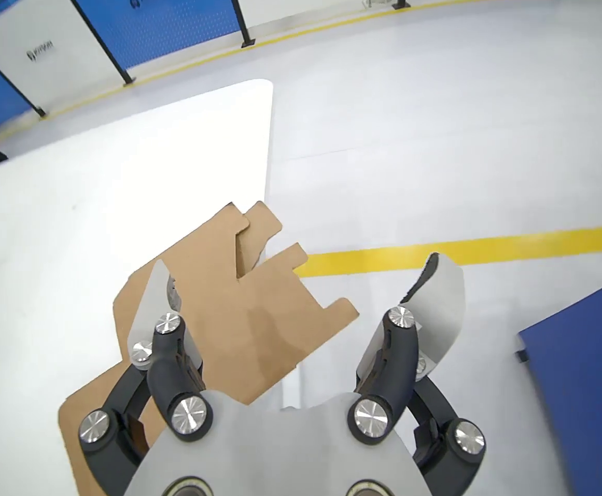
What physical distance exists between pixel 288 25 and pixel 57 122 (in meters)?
2.539

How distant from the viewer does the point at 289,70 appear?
6.064ft

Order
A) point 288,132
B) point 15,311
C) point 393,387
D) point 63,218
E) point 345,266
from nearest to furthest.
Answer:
point 393,387 → point 15,311 → point 63,218 → point 345,266 → point 288,132

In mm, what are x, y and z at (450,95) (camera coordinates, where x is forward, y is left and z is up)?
(1343, -815, 832)

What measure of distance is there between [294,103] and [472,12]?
166.1 centimetres

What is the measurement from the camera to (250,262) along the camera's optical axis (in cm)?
21.6

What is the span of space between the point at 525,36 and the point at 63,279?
261.3 centimetres

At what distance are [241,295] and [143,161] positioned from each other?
28.4cm

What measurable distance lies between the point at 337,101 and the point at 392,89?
1.087 feet

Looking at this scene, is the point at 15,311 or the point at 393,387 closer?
the point at 393,387

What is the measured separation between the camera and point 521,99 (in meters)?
1.233

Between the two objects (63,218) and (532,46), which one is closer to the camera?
(63,218)

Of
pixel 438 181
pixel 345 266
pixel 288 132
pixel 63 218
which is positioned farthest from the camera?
pixel 288 132

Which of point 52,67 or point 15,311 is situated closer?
point 15,311

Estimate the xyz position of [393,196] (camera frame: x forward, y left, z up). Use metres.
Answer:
(1.066, -0.382, 0.211)

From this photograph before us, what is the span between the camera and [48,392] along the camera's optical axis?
19.2cm

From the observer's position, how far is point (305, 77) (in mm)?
1745

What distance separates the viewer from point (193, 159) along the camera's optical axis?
1.037 ft

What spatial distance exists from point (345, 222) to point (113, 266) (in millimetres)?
882

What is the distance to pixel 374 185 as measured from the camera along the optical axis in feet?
3.651

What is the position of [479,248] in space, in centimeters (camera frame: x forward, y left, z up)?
(88.2, -63.0, -0.7)

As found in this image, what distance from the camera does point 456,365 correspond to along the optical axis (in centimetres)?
72.5

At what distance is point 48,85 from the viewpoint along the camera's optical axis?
97.47 inches
